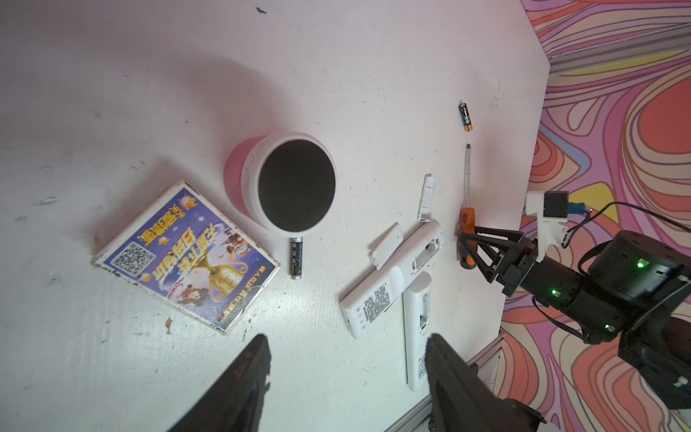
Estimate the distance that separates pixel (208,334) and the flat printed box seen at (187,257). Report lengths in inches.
2.7 in
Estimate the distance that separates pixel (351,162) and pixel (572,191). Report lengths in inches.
27.5 in
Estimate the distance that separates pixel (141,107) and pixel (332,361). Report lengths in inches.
10.7 in
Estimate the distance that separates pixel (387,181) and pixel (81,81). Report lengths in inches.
9.7 in
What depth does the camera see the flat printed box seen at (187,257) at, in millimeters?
149 mm
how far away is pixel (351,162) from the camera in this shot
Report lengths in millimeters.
247 mm
